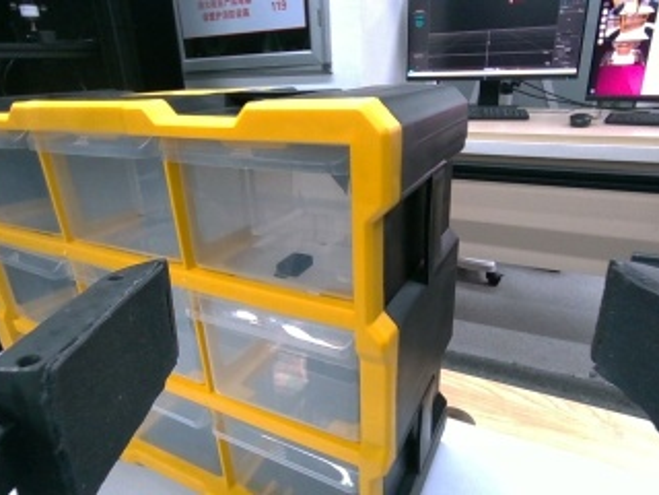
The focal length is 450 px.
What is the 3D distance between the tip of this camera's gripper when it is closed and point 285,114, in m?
0.109

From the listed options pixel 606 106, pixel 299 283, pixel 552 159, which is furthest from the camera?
pixel 606 106

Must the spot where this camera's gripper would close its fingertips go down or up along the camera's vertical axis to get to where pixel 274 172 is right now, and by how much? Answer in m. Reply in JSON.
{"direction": "up", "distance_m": 0.044}

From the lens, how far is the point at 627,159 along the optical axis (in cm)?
111.4

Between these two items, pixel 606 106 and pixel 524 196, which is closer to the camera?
pixel 524 196

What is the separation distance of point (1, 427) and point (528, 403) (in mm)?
511

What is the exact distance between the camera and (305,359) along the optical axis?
0.259 meters

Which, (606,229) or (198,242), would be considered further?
(606,229)

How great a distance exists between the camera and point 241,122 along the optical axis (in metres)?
0.207

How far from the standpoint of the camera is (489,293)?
1.887 meters

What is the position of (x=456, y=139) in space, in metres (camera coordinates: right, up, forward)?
(0.079, 0.068, 0.278)

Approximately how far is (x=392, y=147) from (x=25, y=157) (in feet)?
0.943

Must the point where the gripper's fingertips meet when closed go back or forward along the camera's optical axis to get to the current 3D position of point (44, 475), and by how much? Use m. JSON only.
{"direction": "back", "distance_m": 0.049}

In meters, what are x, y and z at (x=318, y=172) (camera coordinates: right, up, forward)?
(-0.005, 0.033, 0.200)

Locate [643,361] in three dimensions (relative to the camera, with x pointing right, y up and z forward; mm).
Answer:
(58, -21, 80)

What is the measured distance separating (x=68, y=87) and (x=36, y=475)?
5.299 feet

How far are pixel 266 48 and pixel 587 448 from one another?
4.714 ft

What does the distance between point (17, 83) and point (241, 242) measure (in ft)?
4.559

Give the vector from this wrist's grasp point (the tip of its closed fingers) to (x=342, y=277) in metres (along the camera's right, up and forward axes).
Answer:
(-0.005, -0.009, 0.116)

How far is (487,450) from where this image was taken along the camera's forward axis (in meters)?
0.397

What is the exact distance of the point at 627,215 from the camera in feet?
3.984

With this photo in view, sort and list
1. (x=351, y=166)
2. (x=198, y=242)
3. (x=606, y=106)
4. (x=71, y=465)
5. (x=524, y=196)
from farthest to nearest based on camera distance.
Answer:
(x=606, y=106) → (x=524, y=196) → (x=198, y=242) → (x=351, y=166) → (x=71, y=465)

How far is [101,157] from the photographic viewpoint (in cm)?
28.8

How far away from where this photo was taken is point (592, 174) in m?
0.930

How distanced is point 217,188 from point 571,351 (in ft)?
5.172

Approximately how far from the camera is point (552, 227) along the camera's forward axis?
1.321 meters

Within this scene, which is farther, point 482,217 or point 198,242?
point 482,217
